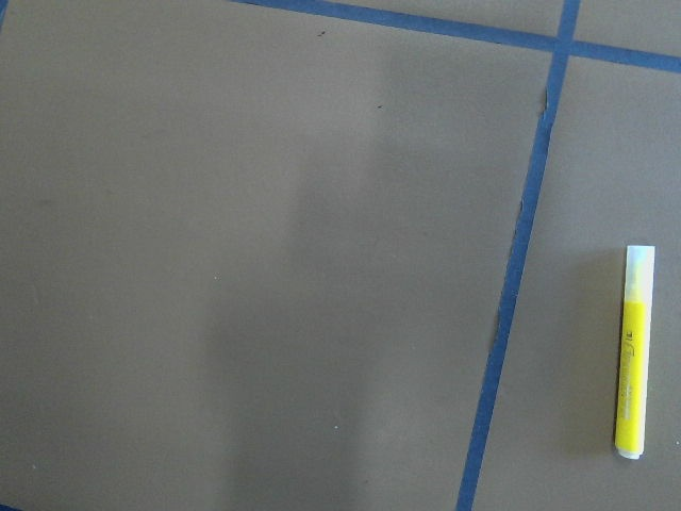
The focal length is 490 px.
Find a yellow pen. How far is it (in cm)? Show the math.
Location: (632, 391)
Endpoints: (628, 458), (640, 246)
Size in pixels = sqrt((640 - 628)**2 + (458 - 246)**2) = 212 px
Real size ~ 13.2 cm
Depth = focal length * real size / size in pixels = 490 * 13.2 / 212 = 30.5 cm
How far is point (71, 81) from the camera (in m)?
0.356
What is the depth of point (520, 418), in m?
0.321
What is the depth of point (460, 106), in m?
0.329
